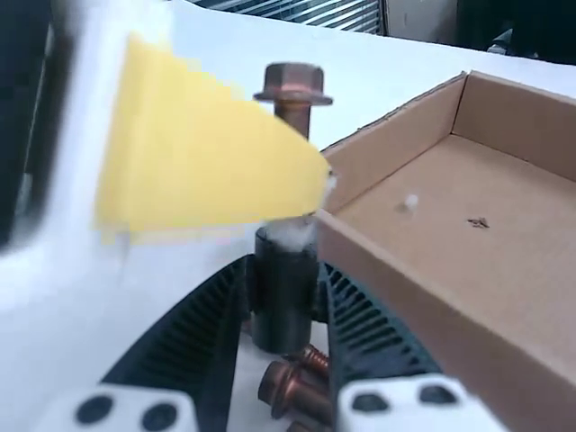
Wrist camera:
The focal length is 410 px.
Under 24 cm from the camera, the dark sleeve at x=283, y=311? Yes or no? yes
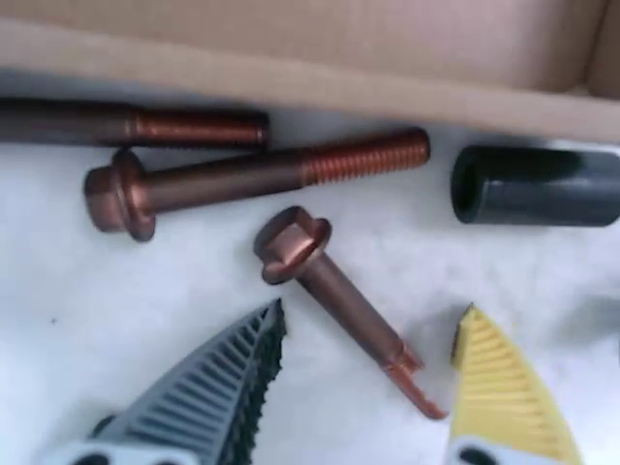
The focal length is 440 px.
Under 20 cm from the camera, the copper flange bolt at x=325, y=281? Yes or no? yes
